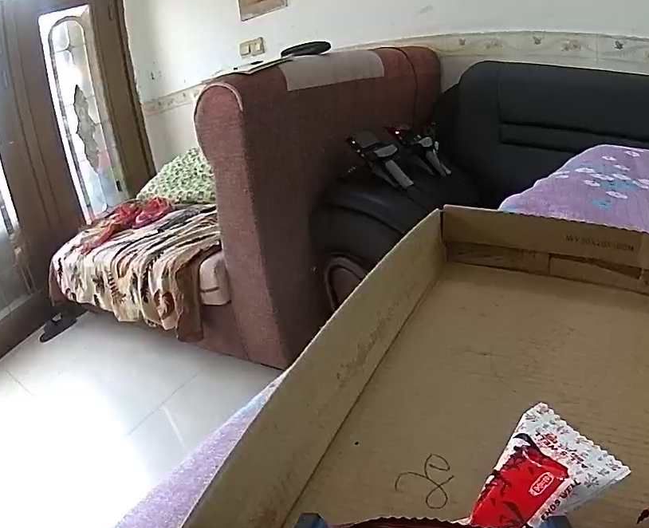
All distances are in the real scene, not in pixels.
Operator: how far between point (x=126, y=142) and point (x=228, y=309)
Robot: Approximately 2.04 m.
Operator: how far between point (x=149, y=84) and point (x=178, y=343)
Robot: Approximately 1.98 m.
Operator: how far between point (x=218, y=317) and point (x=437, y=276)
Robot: Approximately 1.37 m.
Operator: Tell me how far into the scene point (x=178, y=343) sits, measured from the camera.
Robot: Approximately 1.90 m.
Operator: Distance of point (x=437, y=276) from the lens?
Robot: Approximately 0.30 m.
